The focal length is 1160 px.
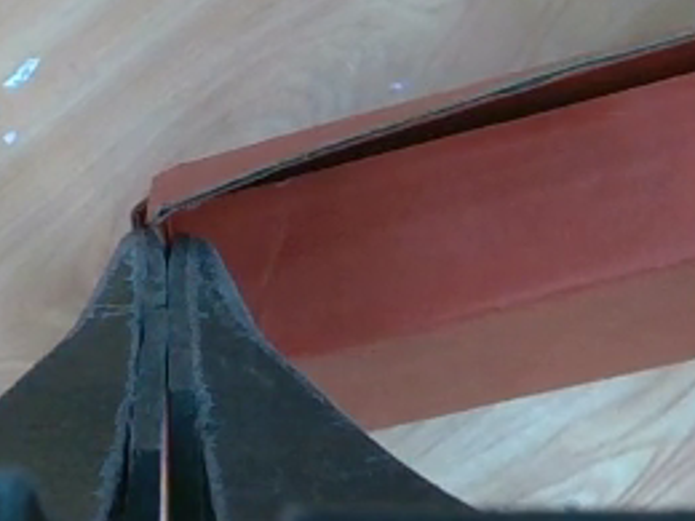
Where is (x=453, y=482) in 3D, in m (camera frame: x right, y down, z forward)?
(0.019, 0.043, 0.239)

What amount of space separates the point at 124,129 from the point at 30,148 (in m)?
0.019

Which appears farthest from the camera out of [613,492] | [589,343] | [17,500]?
[613,492]

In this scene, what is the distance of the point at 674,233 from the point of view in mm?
155

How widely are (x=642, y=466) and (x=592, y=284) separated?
4.01 inches

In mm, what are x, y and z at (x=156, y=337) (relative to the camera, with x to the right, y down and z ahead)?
(-18, 7, 108)

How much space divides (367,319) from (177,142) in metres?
0.095

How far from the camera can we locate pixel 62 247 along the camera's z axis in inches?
8.97

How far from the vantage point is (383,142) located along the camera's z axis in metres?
0.155

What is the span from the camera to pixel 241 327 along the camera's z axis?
0.112 meters

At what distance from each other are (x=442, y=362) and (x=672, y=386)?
0.094m

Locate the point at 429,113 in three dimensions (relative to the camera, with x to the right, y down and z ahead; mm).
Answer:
(10, -20, 156)

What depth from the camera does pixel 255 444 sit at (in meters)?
0.085

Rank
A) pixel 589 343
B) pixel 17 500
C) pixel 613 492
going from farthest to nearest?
pixel 613 492 > pixel 589 343 > pixel 17 500

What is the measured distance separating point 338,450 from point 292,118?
160 mm

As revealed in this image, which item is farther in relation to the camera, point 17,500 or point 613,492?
point 613,492

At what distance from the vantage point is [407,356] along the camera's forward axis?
0.165 metres

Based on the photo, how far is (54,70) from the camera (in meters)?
0.231

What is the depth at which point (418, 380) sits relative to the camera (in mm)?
180

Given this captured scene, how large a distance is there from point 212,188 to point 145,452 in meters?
0.067

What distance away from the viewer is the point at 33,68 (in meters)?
0.230
